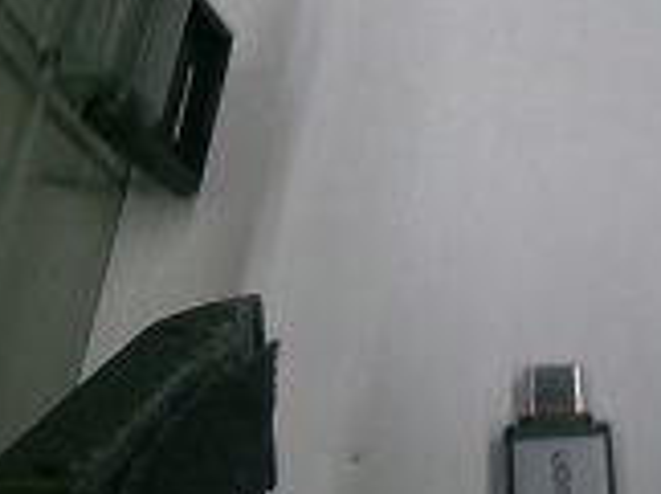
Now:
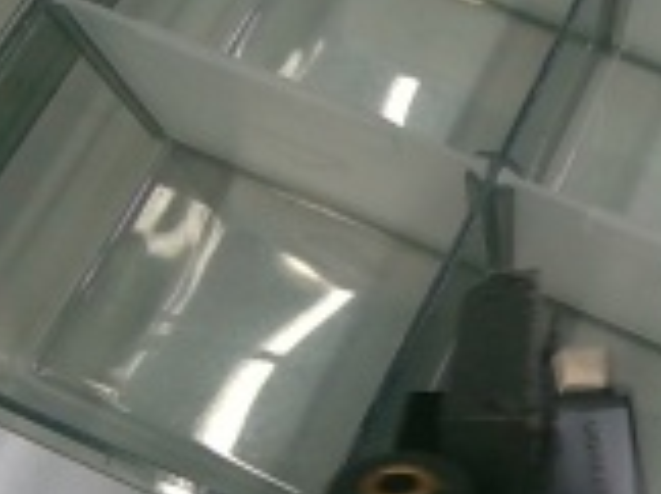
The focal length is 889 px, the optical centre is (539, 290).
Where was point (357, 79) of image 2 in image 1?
out of view
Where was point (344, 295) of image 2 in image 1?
out of view
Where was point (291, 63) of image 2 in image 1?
out of view
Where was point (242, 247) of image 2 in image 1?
out of view
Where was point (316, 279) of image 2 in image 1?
out of view
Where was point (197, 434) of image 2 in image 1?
out of view
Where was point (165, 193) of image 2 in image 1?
out of view
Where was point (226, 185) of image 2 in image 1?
out of view
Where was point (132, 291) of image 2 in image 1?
out of view
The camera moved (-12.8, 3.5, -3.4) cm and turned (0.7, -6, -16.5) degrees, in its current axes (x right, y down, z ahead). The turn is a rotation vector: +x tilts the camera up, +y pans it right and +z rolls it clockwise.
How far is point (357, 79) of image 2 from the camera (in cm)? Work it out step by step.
In image 1: out of view, so can't triangulate
Depth by eye ≈ 16.0 cm
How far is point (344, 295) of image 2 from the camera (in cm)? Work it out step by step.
In image 1: out of view, so can't triangulate
Depth by eye ≈ 14.9 cm
